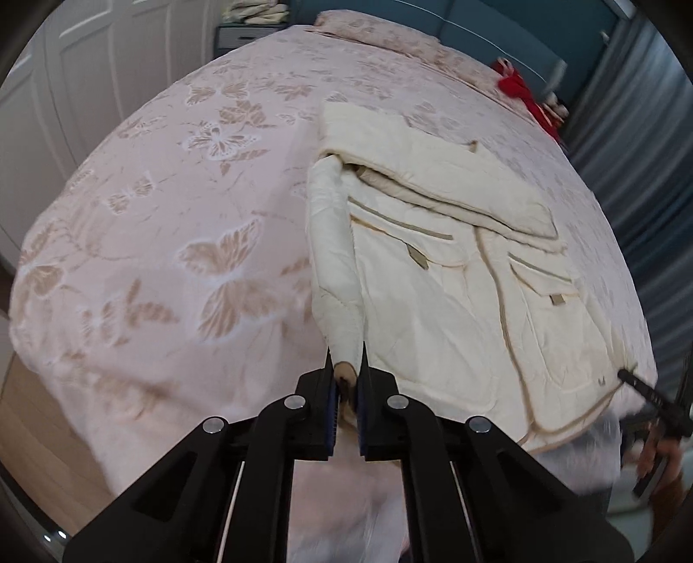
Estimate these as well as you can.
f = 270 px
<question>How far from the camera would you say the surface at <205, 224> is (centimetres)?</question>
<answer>26.2 cm.</answer>
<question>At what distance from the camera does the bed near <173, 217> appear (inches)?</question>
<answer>10.0 in.</answer>
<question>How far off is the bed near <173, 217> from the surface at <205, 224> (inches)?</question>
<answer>1.7 in.</answer>
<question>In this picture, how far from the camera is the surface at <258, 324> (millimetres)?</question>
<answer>229 mm.</answer>
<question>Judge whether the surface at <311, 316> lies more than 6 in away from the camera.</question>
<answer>Yes.</answer>
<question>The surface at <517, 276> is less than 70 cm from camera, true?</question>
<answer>Yes.</answer>
